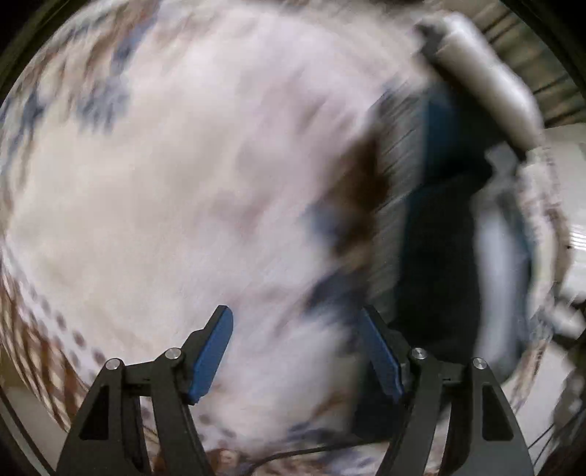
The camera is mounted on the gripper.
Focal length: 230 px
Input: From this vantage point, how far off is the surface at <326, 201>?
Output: 13.9 cm
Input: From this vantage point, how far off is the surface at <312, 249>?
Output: 13.6 cm
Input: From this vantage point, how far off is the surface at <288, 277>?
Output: 13.2 cm
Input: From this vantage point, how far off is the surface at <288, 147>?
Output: 12.9 cm
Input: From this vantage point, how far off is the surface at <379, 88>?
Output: 16.3 cm
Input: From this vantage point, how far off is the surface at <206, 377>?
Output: 6.9 cm
